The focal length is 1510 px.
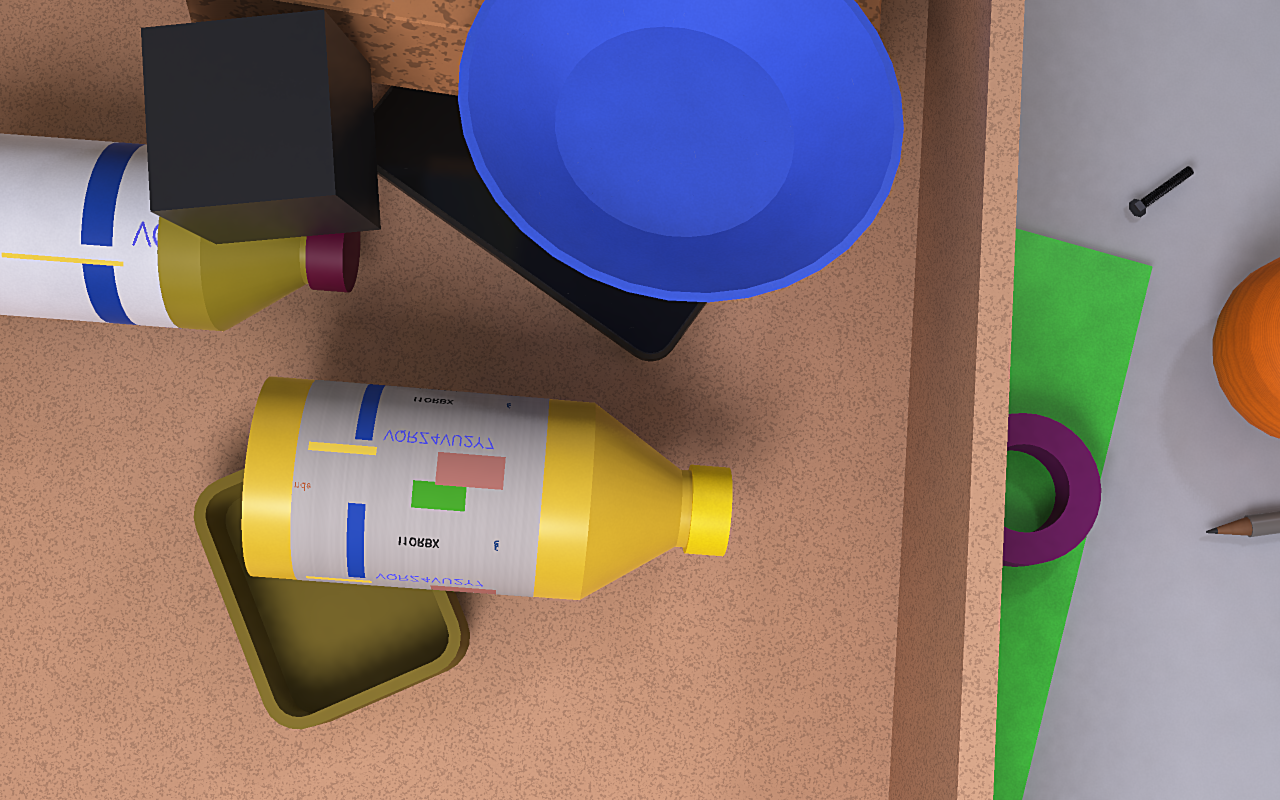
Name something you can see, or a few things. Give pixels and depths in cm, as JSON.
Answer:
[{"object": "bottle", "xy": [131, 254], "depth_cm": 51.1}]

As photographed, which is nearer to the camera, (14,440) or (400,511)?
(400,511)

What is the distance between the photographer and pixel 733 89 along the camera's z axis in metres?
0.495

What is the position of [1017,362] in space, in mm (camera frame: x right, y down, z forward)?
(143, -14, 571)

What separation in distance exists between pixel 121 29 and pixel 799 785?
38.7 centimetres

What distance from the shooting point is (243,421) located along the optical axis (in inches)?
22.22

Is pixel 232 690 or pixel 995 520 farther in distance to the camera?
pixel 232 690

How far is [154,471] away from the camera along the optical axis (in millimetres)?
562

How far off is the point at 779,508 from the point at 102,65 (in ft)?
1.025

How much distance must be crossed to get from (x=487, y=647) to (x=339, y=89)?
208 mm

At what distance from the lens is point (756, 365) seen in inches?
22.34

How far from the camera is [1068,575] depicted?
0.558 m

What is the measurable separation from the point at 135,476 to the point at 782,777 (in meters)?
0.263

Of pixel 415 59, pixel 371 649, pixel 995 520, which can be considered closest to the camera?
pixel 995 520

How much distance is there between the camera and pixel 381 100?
576mm

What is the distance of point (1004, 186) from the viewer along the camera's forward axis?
1.500 feet

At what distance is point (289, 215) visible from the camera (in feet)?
1.563

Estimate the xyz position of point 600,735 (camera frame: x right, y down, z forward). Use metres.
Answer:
(-0.014, 0.122, 0.546)
